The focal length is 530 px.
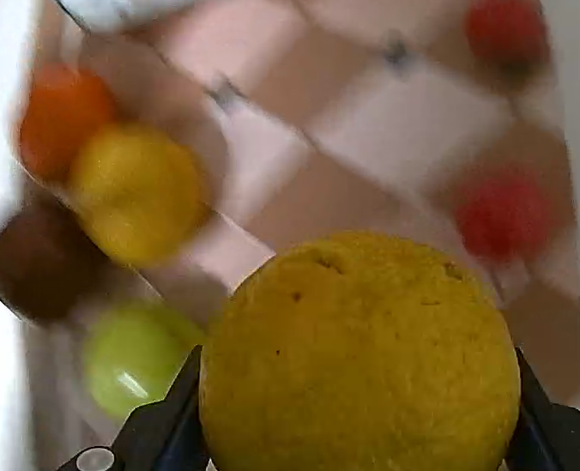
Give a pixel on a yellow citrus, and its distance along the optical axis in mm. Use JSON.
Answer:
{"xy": [359, 390], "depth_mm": 79}

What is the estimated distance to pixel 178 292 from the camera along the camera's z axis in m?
0.252

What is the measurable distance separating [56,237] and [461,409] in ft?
0.673

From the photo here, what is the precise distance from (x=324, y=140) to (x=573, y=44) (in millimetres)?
110

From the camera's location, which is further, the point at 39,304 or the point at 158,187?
the point at 39,304

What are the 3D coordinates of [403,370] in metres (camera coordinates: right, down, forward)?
(0.017, 0.021, 0.079)

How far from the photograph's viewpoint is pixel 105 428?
27.3cm

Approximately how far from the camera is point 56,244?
0.230 metres

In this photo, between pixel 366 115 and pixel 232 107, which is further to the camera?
pixel 232 107

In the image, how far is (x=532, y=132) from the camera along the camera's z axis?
18.0cm

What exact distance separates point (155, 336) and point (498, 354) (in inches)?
5.95

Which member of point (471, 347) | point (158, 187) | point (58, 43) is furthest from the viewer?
point (58, 43)

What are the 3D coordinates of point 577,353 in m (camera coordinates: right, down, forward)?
(0.102, 0.044, 0.167)

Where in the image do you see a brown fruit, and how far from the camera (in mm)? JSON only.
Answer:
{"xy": [38, 264], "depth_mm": 229}

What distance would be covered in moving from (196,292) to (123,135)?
8.0cm

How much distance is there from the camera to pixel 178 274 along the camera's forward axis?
0.253 m

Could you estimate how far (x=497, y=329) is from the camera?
8.8cm

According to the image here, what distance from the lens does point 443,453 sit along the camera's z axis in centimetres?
7.8

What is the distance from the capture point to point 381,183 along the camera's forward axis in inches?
8.18
